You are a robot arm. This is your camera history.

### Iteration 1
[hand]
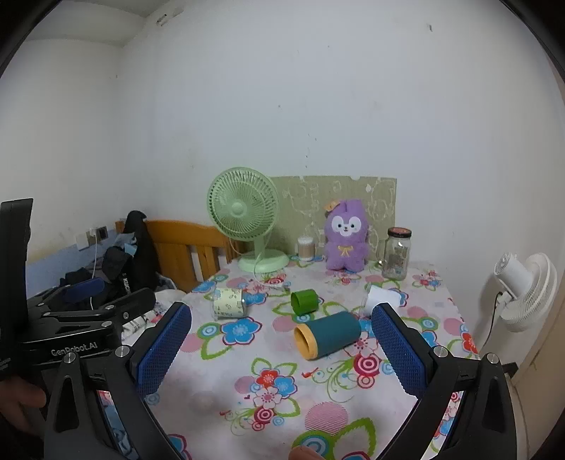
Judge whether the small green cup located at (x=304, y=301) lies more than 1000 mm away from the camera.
no

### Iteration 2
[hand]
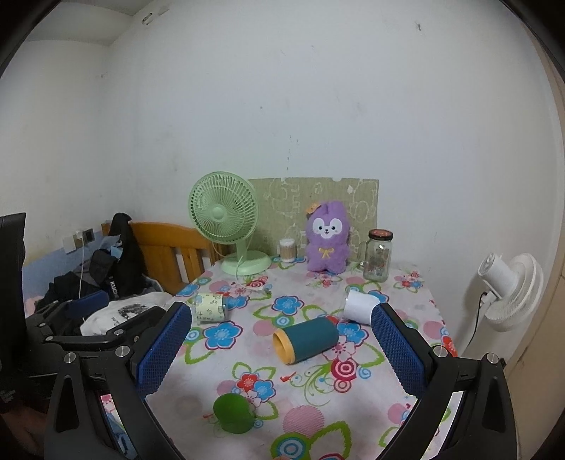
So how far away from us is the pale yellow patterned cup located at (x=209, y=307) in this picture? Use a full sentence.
The distance from the camera to the pale yellow patterned cup located at (x=209, y=307) is 433 mm.
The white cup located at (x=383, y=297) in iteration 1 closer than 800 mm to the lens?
yes
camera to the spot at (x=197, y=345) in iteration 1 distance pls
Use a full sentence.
The spot at (x=197, y=345) in iteration 1 has a depth from the camera of 370 mm.
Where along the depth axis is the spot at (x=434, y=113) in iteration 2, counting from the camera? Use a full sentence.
Looking through the camera, the spot at (x=434, y=113) in iteration 2 is about 488 mm away.
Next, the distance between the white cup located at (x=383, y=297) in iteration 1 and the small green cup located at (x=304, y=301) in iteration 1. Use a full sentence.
Measured in 3D, the distance from the white cup located at (x=383, y=297) in iteration 1 to the small green cup located at (x=304, y=301) in iteration 1 is 165 mm.
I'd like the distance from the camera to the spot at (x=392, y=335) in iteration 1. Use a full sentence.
Looking through the camera, the spot at (x=392, y=335) in iteration 1 is about 83 mm away.
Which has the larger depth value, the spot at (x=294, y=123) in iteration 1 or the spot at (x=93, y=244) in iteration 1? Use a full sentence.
Between the spot at (x=93, y=244) in iteration 1 and the spot at (x=294, y=123) in iteration 1, the one that lies farther from the camera is the spot at (x=93, y=244) in iteration 1.
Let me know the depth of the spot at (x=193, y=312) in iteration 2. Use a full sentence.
The distance from the camera to the spot at (x=193, y=312) in iteration 2 is 494 mm.
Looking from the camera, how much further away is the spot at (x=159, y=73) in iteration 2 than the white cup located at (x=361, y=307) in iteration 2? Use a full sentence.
Taking the white cup located at (x=361, y=307) in iteration 2 as the reference, the spot at (x=159, y=73) in iteration 2 is farther away by 277 mm.
